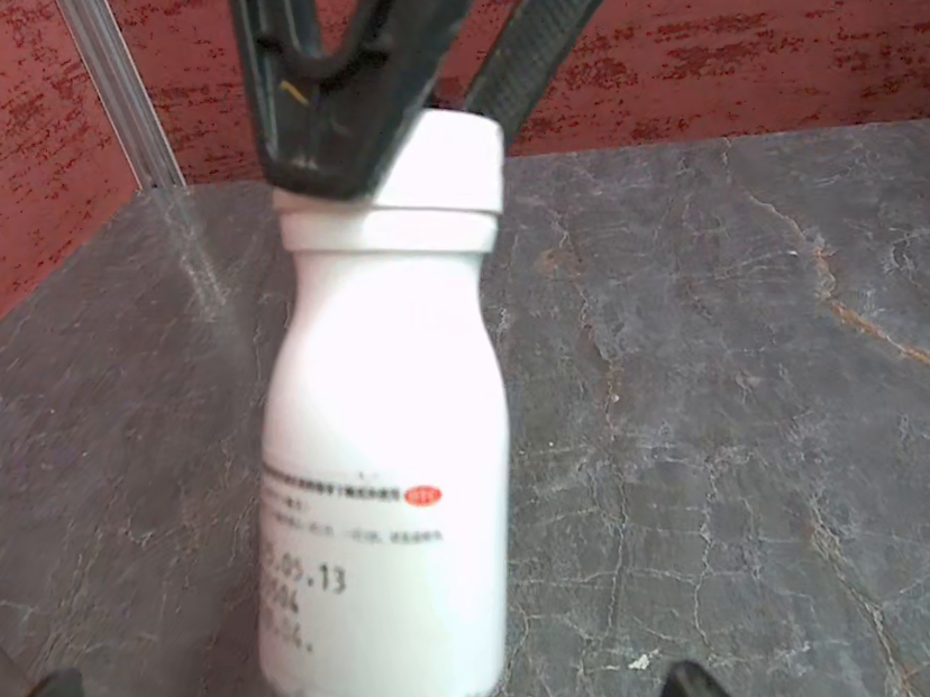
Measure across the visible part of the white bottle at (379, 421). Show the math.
Physical size ≈ 3.2 cm
Opposite edges: (264, 420), (508, 423)
Size in the image = √((508 − 264)² + (423 − 420)²) = 244 px
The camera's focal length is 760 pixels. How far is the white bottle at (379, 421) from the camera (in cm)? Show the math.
Depth = focal length × physical size / size in the image = 760 × 3.2 / 244 = 10.0 cm
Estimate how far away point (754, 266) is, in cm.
42.2
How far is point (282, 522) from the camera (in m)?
0.10
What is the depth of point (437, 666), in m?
0.09
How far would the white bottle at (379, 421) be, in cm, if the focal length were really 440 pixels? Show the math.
Depth = focal length × physical size / size in the image = 440 × 3.2 / 244 = 5.8 cm
